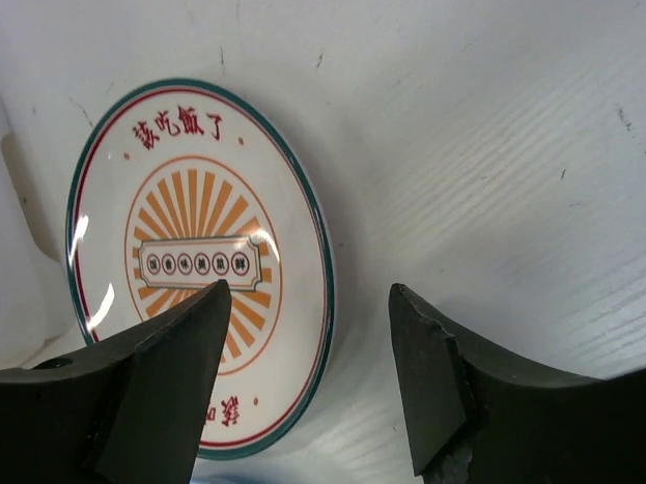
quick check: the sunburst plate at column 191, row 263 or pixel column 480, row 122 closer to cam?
pixel column 480, row 122
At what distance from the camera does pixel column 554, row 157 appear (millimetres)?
139 millimeters
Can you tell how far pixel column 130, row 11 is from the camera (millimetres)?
242 millimeters
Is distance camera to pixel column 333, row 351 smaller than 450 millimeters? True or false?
true
